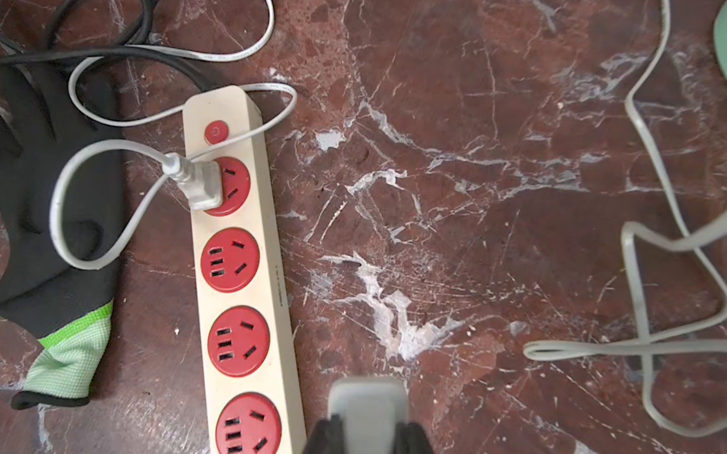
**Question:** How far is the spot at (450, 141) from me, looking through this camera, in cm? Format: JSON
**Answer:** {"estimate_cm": 28.2}

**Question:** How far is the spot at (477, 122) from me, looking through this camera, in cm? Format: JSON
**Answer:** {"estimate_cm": 28.2}

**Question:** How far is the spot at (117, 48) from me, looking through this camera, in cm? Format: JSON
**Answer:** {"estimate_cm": 30.4}

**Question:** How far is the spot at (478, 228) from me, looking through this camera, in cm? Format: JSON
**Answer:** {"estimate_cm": 26.8}

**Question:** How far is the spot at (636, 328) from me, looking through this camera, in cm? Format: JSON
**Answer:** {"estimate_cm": 24.5}

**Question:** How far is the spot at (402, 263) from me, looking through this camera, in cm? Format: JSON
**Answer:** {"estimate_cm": 27.0}

